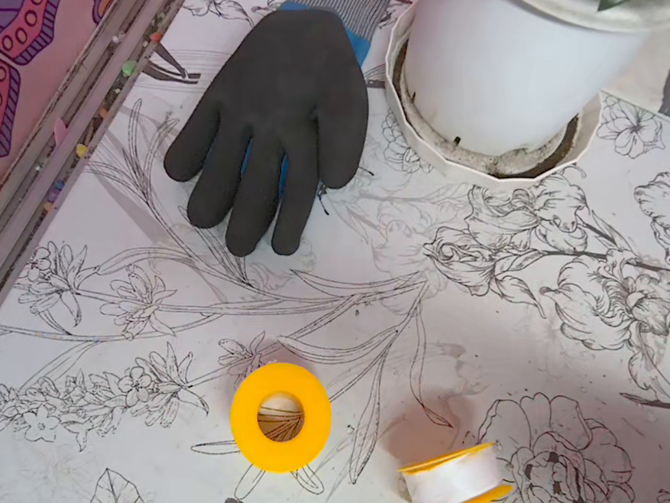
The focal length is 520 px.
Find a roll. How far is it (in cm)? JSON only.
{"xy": [454, 483], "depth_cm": 26.9}
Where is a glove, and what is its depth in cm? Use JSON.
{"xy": [271, 136], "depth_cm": 34.7}
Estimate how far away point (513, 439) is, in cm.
33.0
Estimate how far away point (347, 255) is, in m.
0.356
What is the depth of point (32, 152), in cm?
40.7
